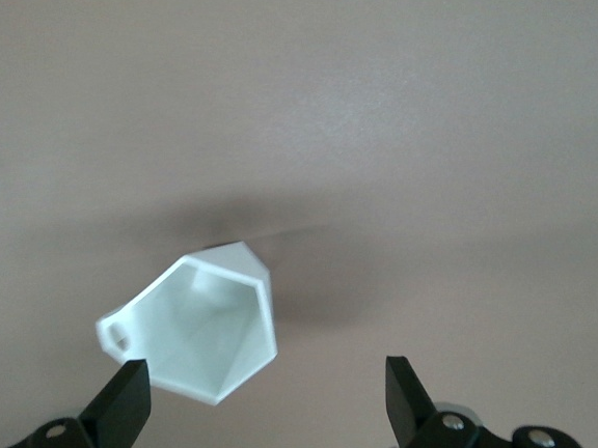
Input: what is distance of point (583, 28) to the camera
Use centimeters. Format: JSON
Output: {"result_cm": 29}
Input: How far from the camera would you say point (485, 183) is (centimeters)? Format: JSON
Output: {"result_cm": 31}
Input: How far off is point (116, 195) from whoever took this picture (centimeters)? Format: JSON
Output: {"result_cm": 31}
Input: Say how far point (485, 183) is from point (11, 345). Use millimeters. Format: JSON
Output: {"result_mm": 401}
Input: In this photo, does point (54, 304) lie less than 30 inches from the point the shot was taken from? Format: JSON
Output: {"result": true}
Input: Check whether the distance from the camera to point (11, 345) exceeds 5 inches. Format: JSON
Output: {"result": true}
